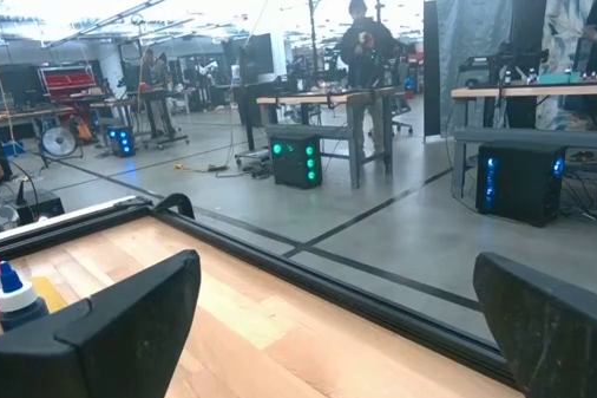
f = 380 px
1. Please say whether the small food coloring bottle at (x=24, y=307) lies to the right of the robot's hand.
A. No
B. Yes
A
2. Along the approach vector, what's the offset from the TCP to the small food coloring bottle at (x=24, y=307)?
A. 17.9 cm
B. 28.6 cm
A
